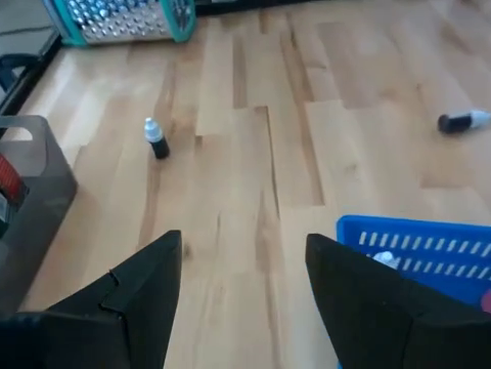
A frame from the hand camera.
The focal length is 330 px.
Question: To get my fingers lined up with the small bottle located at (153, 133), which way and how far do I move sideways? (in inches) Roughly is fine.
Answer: 3 inches left

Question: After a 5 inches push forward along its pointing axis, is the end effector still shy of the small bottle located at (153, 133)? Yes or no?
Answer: Yes

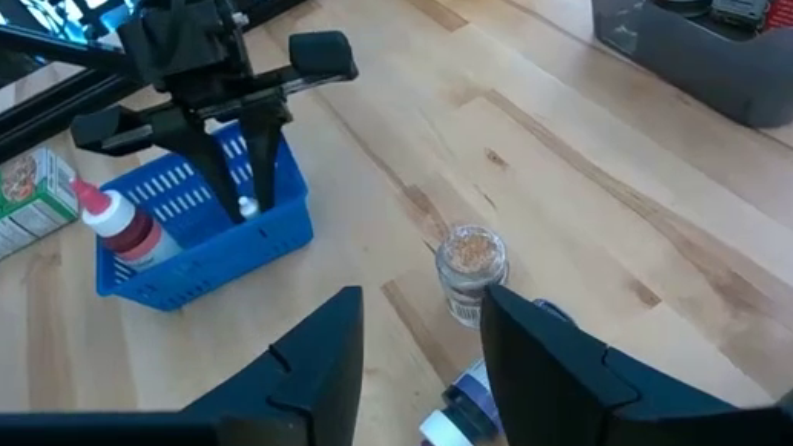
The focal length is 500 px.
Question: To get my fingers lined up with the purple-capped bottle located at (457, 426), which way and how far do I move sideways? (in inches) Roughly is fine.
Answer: 1 inch right

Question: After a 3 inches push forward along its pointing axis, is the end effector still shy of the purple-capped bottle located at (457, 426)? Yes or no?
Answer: Yes

